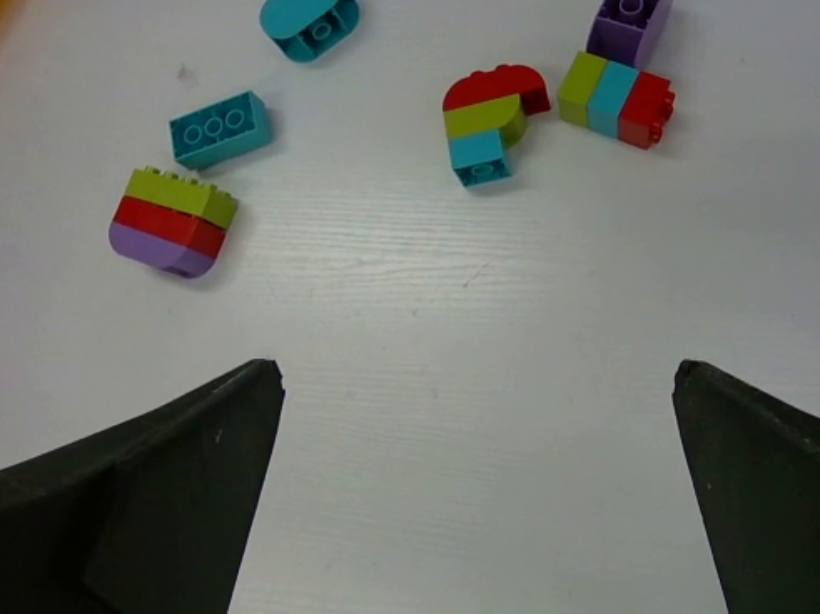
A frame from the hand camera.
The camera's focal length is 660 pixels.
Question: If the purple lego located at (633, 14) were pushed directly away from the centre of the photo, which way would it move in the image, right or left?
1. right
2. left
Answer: 1.

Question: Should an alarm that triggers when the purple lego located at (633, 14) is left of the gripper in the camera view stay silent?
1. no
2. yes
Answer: 2.

